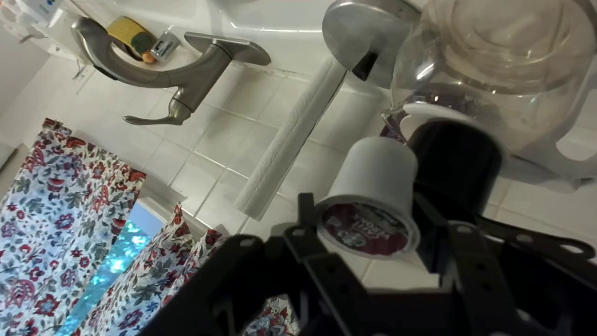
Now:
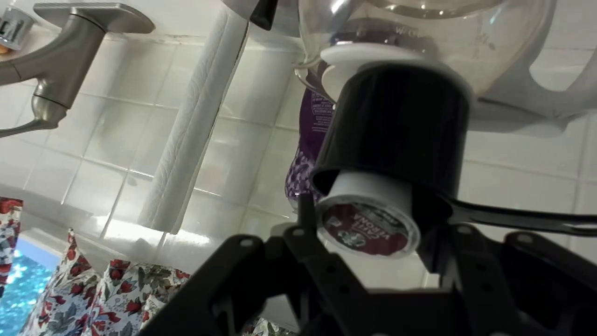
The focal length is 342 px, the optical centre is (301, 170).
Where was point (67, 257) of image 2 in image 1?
[174, 222]
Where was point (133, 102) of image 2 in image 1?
[240, 116]
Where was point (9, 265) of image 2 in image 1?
[124, 221]
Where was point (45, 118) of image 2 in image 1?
[175, 116]
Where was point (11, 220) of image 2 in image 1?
[134, 187]
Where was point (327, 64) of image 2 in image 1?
[406, 113]
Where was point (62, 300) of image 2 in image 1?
[164, 253]
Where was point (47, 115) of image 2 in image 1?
[177, 115]
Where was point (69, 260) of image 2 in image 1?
[175, 224]
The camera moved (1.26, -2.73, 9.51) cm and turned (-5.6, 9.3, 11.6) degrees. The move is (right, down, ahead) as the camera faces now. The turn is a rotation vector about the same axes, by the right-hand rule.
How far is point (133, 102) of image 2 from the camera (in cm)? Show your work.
Same point in image 1: (240, 116)
Lens distortion: small
With the camera's turn undone = (240, 116) rotated by (5.6, -9.3, -11.6) degrees = (165, 98)
Disparity in x = 165 - 133 = 32 px
Pixels from centre = 165 - 301 = -136 px
Depth = (focal length * move right - pixels from centre * move ahead) / disparity = (342 * 1.26 - (-136) * 9.51) / 32 = (430.92 - (-1293.36)) / 32 = 1724.28 / 32 = 53.9 cm
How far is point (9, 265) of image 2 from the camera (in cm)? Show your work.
Same point in image 1: (124, 221)
Lens distortion: small
With the camera's turn undone = (124, 221) rotated by (5.6, -9.3, -11.6) degrees = (63, 234)
Disparity in x = 63 - 9 = 54 px
Pixels from centre = 63 - 301 = -238 px
Depth = (focal length * move right - pixels from centre * move ahead) / disparity = (342 * 1.26 - (-238) * 9.51) / 54 = (430.92 - (-2263.38)) / 54 = 2694.3 / 54 = 49.9 cm
